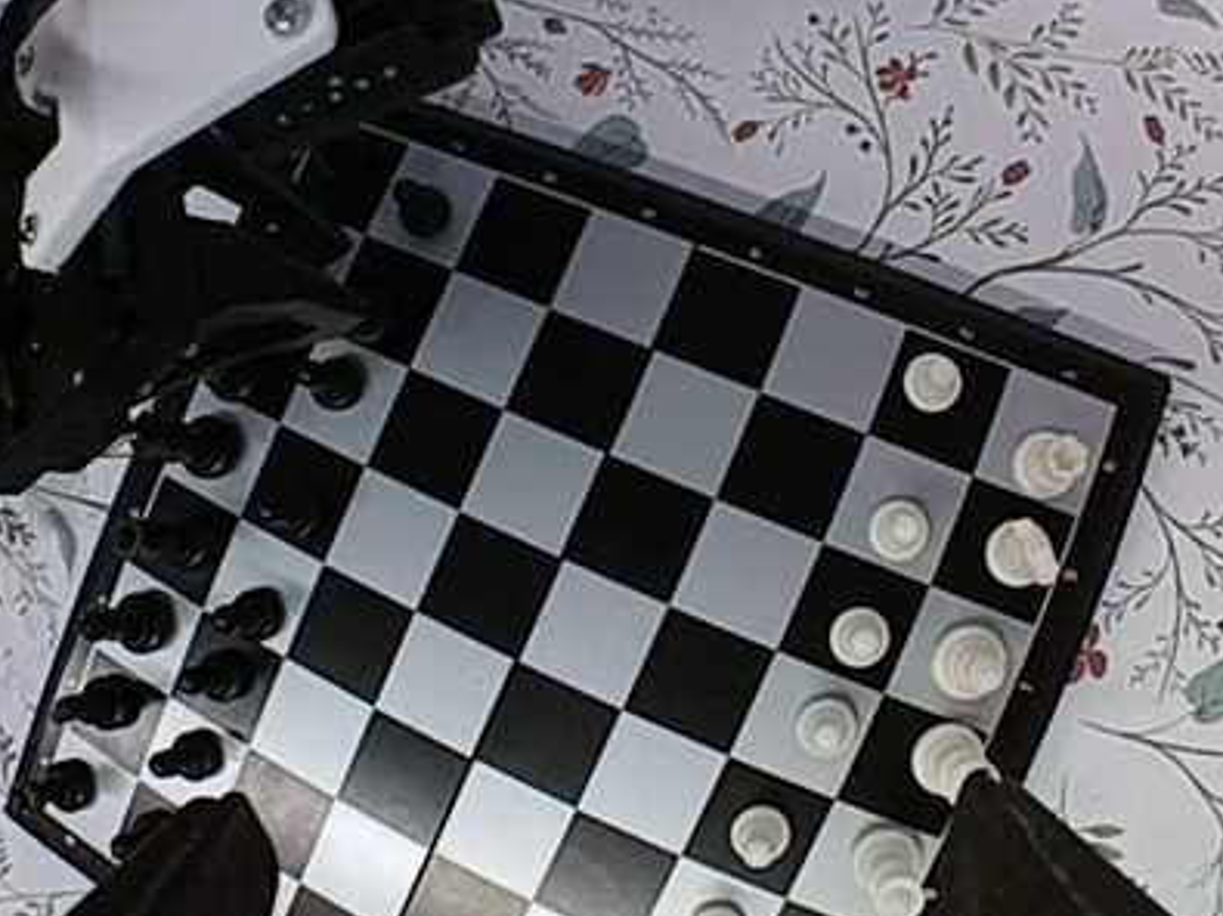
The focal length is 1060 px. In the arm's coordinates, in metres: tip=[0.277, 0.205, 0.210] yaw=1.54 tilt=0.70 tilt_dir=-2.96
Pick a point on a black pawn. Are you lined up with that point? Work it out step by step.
Black pawn: at (137, 620)
Going straight down, the gripper lands at: (721, 670)
Gap right in the picture ≈ -0.176 m
Gap up in the picture ≈ 0.011 m
Picture right, in the arm's axes = (cos(yaw), sin(yaw)) = (cos(1.54), sin(1.54)) = (0.031, 1.000)
Picture up, in the arm's axes = (-sin(yaw), cos(yaw)) = (-1.000, 0.031)
Move = gap right · picture right + gap up · picture up = -0.176 · (0.031, 1.000) + 0.011 · (-1.000, 0.031) = (-0.016, -0.176) m
Goal = tip + move = (0.277, 0.205) + (-0.016, -0.176) = (0.261, 0.029) m
Length of the move = √((-0.016)² + (-0.176)²) = 0.177 m
Lined up (within 0.02 m)? 0.177 ≥ 0.02, so no
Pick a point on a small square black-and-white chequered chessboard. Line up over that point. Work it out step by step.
Small square black-and-white chequered chessboard: at (620, 450)
Going straight down, the gripper lands at: (721, 670)
Gap right in the picture ≈ -0.026 m
Gap up in the picture ≈ 0.061 m
Picture right, in the arm's axes = (cos(yaw), sin(yaw)) = (cos(1.54), sin(1.54)) = (0.031, 1.000)
Picture up, in the arm's axes = (-sin(yaw), cos(yaw)) = (-1.000, 0.031)
Move = gap right · picture right + gap up · picture up = -0.026 · (0.031, 1.000) + 0.061 · (-1.000, 0.031) = (-0.062, -0.024) m
Goal = tip + move = (0.277, 0.205) + (-0.062, -0.024) = (0.215, 0.181) m
Length of the move = √((-0.062)² + (-0.024)²) = 0.066 m
Lined up already (within 0.02 m)? 0.066 ≥ 0.02, so no
